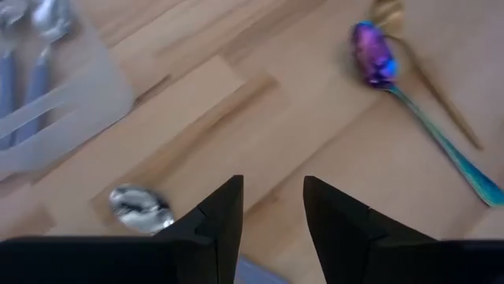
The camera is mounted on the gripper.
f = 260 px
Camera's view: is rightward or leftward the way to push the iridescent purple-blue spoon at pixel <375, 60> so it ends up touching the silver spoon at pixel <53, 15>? leftward
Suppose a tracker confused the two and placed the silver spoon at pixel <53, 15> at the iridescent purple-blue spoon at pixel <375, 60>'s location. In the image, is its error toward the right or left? right
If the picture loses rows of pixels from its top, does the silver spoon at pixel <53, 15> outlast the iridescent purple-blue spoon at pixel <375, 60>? no
